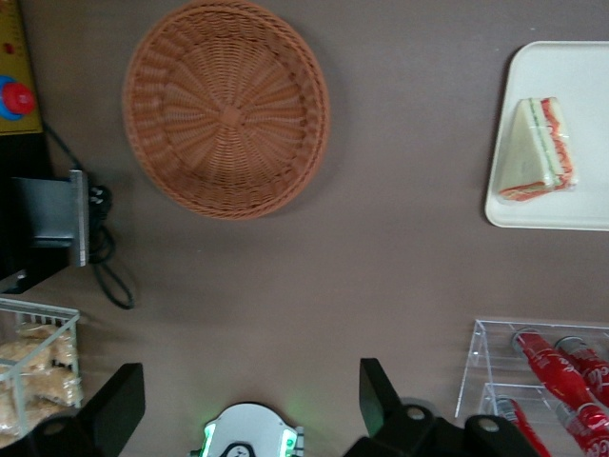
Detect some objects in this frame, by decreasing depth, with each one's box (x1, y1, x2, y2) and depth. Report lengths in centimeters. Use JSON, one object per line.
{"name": "white wire basket", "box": [0, 298, 80, 437], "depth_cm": 71.3}
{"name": "plastic-wrapped bread", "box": [26, 398, 69, 429], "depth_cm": 70.1}
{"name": "plastic-wrapped bread", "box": [22, 368, 83, 406], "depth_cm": 68.9}
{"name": "clear plastic bin", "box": [456, 320, 609, 457], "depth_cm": 67.8}
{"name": "plastic-wrapped bread", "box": [17, 323, 77, 366], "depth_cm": 67.3}
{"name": "plastic-wrapped bread", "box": [0, 340, 51, 372], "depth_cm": 64.4}
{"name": "red soda bottle", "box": [555, 337, 609, 407], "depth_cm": 57.4}
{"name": "round wicker basket", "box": [124, 0, 329, 219], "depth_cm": 55.1}
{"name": "red soda bottle", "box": [512, 328, 609, 429], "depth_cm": 54.6}
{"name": "white tray", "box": [485, 42, 609, 230], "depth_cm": 51.3}

